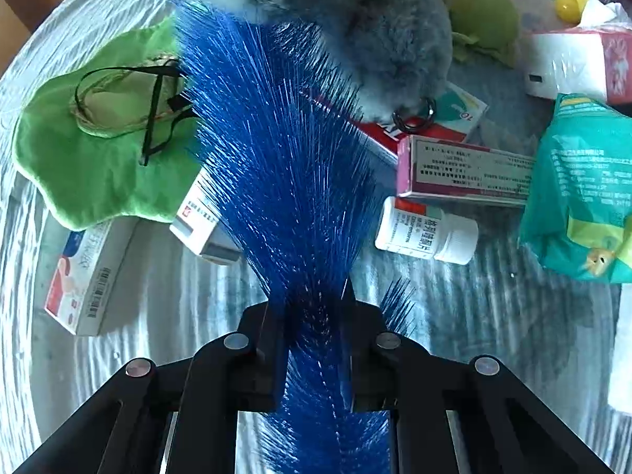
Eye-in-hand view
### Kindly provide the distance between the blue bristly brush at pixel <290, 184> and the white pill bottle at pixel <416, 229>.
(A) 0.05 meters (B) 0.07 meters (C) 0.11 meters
B

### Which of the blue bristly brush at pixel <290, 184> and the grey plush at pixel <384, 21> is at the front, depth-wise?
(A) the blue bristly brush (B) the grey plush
A

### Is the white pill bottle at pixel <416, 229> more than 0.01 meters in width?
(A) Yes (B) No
A

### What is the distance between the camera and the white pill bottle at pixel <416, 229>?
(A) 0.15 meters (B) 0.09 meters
A

